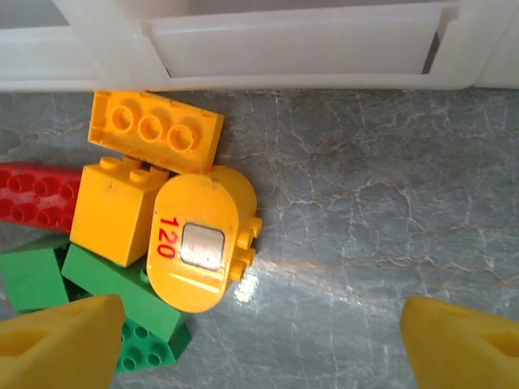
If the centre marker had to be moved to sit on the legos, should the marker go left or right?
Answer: left
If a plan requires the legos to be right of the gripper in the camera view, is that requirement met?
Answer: no
